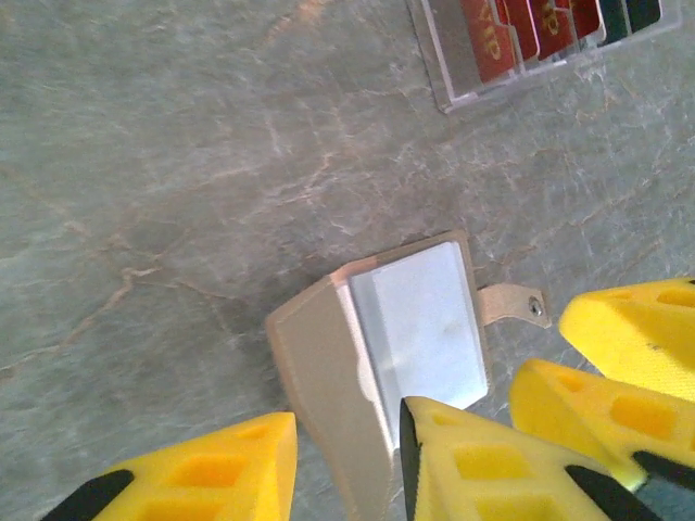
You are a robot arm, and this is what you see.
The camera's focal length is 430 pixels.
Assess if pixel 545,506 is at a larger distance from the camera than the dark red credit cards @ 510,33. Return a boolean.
False
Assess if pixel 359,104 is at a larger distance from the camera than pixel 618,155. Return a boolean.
False
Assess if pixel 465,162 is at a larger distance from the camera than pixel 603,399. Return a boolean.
True
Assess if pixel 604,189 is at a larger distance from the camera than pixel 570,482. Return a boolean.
True
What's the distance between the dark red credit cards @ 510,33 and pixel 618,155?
Estimated: 155 mm.
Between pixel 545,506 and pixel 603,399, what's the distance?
Roughly 45 mm.
